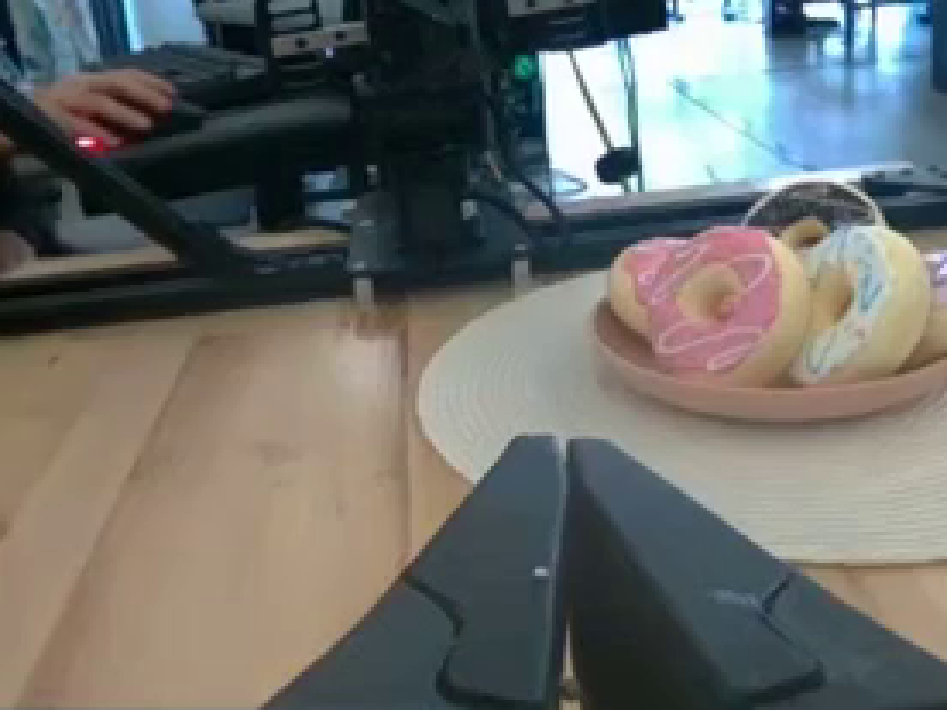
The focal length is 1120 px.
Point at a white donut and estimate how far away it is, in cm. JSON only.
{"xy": [866, 265], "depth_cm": 50.9}
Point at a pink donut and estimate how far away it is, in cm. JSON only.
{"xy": [729, 289], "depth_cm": 53.9}
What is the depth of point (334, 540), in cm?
46.7
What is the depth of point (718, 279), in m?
0.541
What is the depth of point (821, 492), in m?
0.456
